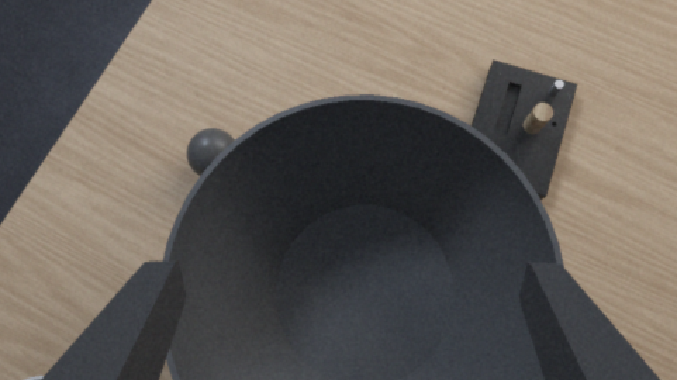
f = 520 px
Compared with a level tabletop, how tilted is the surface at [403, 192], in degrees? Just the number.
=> 57
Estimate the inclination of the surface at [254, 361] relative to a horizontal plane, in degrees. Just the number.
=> 61
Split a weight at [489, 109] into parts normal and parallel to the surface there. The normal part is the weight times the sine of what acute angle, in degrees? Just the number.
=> 90
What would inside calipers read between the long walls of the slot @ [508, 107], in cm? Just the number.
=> 1
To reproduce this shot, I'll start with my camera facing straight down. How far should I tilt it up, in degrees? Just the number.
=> 14
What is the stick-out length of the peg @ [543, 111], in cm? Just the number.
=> 3
